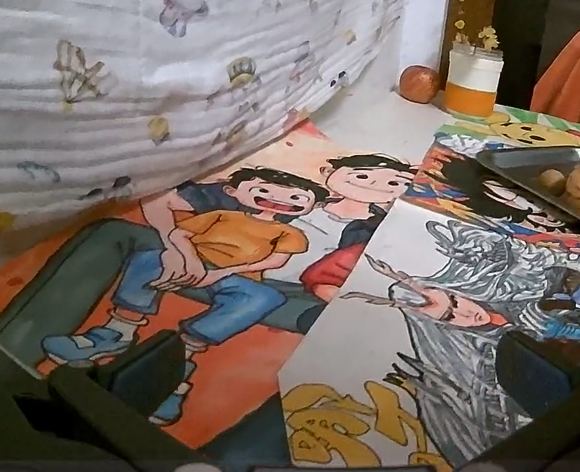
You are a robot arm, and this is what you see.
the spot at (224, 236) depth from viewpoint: 11.4 inches
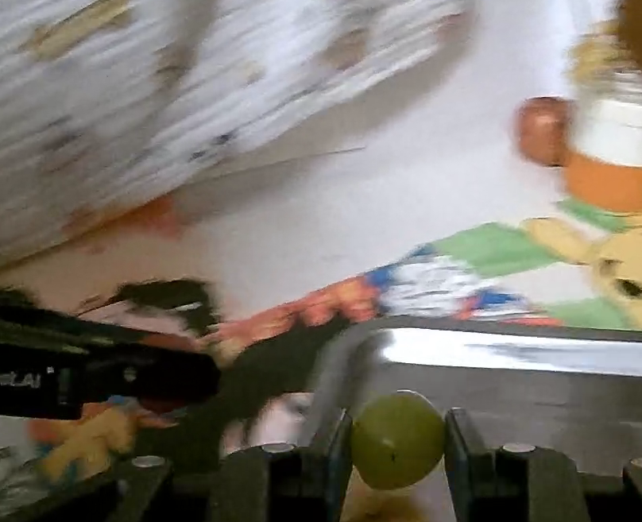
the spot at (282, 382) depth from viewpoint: 11.3 inches
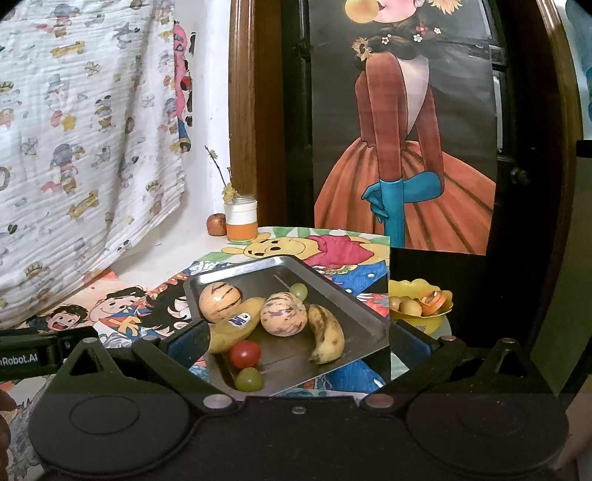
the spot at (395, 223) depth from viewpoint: 33.0 inches
